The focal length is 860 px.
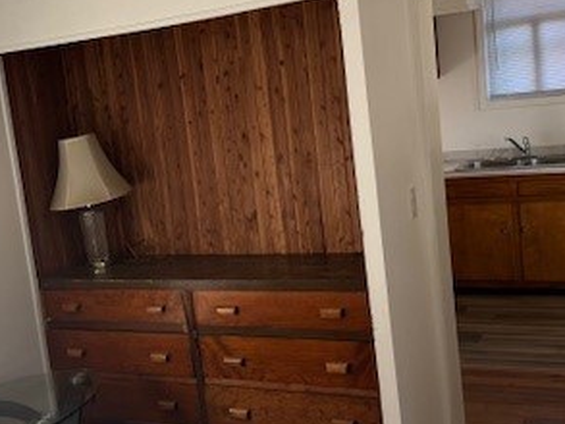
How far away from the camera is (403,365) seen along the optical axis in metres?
3.05

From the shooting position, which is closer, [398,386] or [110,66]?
[398,386]

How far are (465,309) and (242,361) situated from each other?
2.80m

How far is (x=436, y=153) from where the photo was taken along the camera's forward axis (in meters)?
3.49

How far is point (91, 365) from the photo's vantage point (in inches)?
141

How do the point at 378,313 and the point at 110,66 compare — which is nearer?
the point at 378,313

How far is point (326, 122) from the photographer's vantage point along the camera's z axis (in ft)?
11.4

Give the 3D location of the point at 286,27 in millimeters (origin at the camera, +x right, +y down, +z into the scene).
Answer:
(11, -738, 3463)

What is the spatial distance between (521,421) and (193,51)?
219 cm

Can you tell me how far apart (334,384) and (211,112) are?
126 centimetres

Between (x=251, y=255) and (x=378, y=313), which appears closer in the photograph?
(x=378, y=313)

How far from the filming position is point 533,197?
5663 millimetres

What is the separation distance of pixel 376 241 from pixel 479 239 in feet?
10.2

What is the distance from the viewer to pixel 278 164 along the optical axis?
140 inches

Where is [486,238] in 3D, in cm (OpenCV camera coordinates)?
(133, 17, 583)

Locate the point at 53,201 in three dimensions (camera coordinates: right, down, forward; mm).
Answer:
(-990, -46, 3608)

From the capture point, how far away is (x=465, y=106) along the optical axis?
6.29 meters

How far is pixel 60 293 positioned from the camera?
3582mm

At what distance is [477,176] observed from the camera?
574 cm

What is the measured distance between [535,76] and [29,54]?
3.74 m

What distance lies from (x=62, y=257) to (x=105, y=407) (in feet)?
2.34
